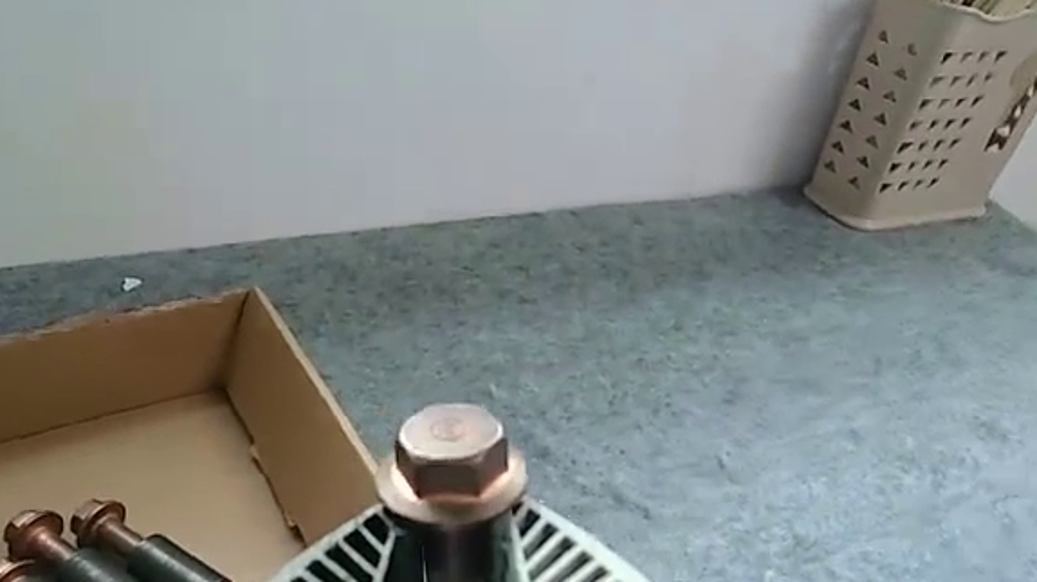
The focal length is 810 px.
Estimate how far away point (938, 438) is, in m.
0.42
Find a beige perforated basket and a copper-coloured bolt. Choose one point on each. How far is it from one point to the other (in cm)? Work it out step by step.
Beige perforated basket: pixel (935, 109), depth ≈ 54.3 cm
Copper-coloured bolt: pixel (449, 462), depth ≈ 11.1 cm
Gap in the image plane ≈ 36.4 cm
Depth gap = 54.3 − 11.1 = 43.2 cm
Total distance = √(gap in the image plane² + depth gap²) = √(36.4² + 43.2²) = 56.5 cm
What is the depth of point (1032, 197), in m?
0.75
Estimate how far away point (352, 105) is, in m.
0.45
